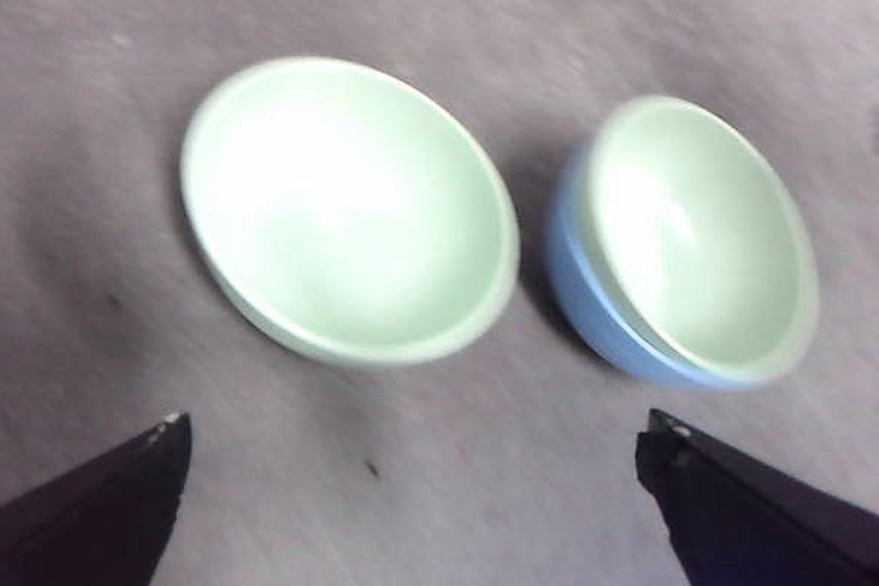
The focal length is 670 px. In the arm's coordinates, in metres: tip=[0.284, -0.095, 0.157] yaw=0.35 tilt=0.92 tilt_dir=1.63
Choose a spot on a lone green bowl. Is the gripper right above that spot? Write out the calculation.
Lone green bowl: at (346, 209)
Going straight down, the gripper lands at: (280, 553)
Error right in the picture ~ 0.016 m
Error up in the picture ~ 0.159 m
Picture right, in the arm's axes = (cos(yaw), sin(yaw)) = (cos(0.35), sin(0.35)) = (0.939, 0.343)
Picture up, in the arm's axes = (-sin(yaw), cos(yaw)) = (-0.343, 0.939)
Move = error right * picture right + error up * picture up = 0.016 * (0.939, 0.343) + 0.159 * (-0.343, 0.939) = (-0.040, 0.155) m
Goal = tip + move = (0.284, -0.095) + (-0.040, 0.155) = (0.244, 0.060) m
Length of the move = sqrt((-0.040)**2 + 0.155**2) = 0.160 m
Lined up (within 0.02 m)? 0.160 >= 0.02, so no
